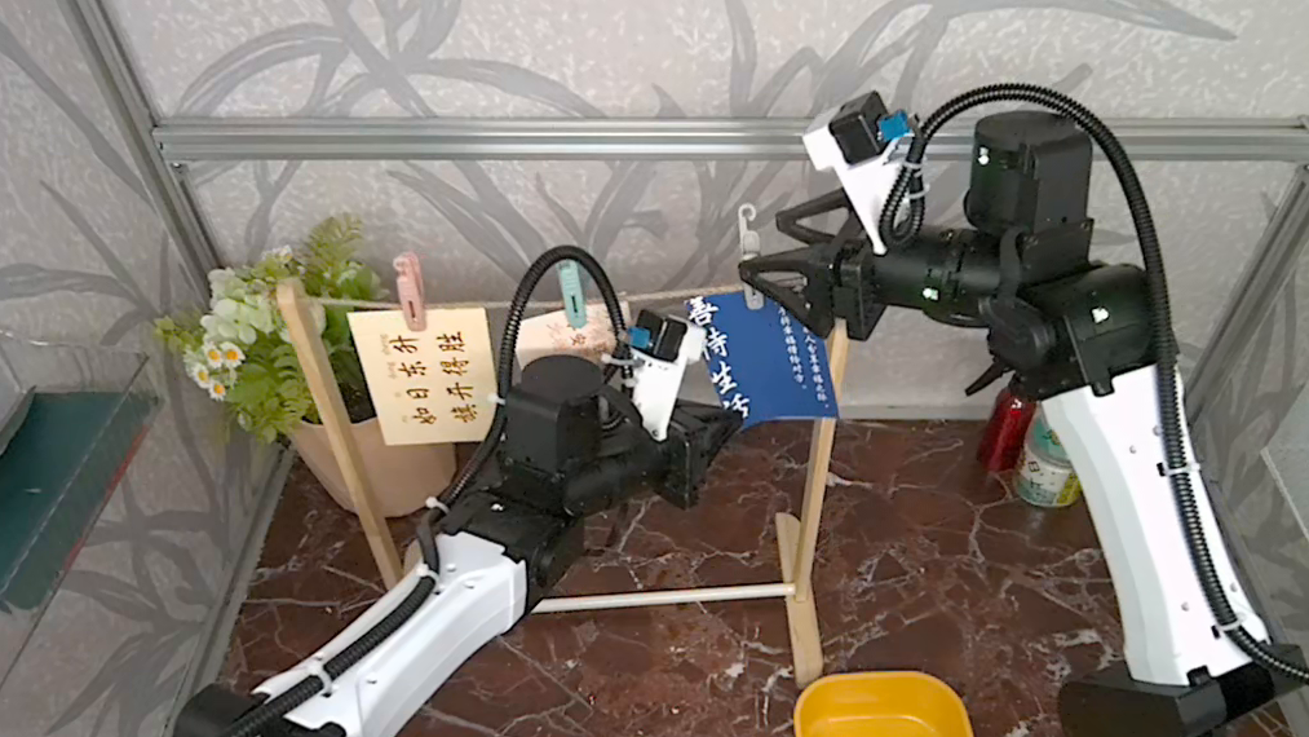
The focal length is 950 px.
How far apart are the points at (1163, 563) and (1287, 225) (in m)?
0.70
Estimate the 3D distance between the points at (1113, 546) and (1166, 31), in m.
0.62
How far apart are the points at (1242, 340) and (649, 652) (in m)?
0.80
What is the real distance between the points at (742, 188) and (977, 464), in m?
0.45
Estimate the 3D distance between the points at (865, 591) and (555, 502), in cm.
50.2
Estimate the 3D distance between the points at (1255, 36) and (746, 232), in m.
0.59
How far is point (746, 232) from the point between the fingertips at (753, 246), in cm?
1.2
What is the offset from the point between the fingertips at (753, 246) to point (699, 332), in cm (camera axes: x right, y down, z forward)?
-4.0, 5.9, 2.6
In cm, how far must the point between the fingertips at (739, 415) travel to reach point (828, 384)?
8.2
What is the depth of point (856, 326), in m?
0.64
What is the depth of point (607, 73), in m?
0.93
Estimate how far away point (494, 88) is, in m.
0.94
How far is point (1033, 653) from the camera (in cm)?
101.4
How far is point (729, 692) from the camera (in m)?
0.98
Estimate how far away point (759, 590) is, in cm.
106.2
